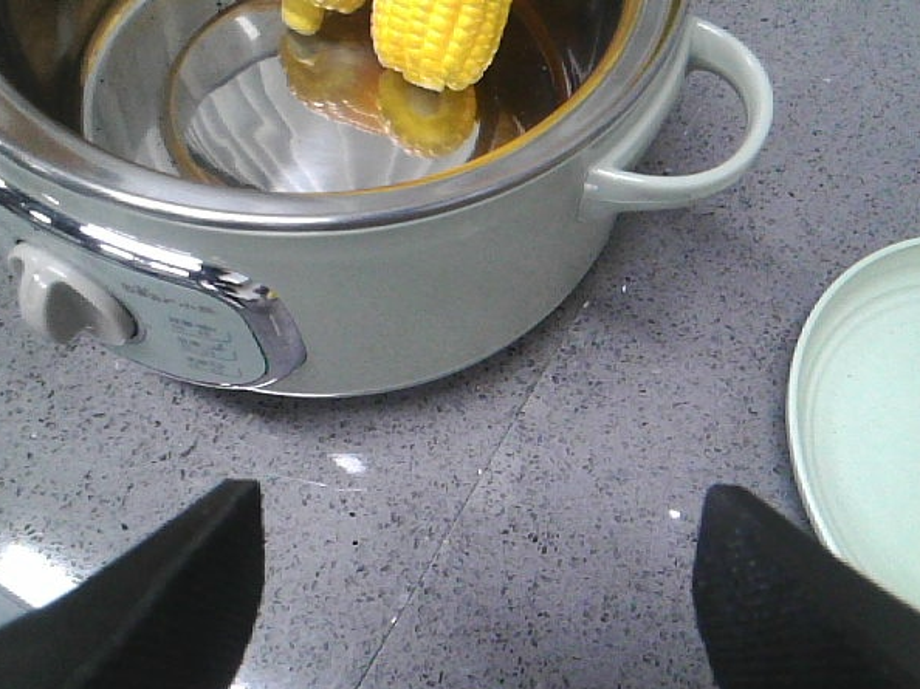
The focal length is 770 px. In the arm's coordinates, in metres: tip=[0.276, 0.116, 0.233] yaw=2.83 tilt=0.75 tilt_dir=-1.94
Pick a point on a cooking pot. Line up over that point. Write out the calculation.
Cooking pot: at (172, 225)
Where the gripper would land: (451, 604)
Error right in the picture ≈ -0.076 m
Error up in the picture ≈ 0.082 m
Picture right, in the arm's axes = (cos(yaw), sin(yaw)) = (cos(2.83), sin(2.83)) = (-0.952, 0.307)
Picture up, in the arm's axes = (-sin(yaw), cos(yaw)) = (-0.307, -0.952)
Move = error right · picture right + error up · picture up = -0.076 · (-0.952, 0.307) + 0.082 · (-0.307, -0.952) = (0.047, -0.101) m
New position = tip + move = (0.276, 0.116) + (0.047, -0.101) = (0.323, 0.015) m
Distance to move = √(0.047² + (-0.101)²) = 0.111 m
Lined up before moving (within 0.02 m)? 0.111 ≥ 0.02, so no
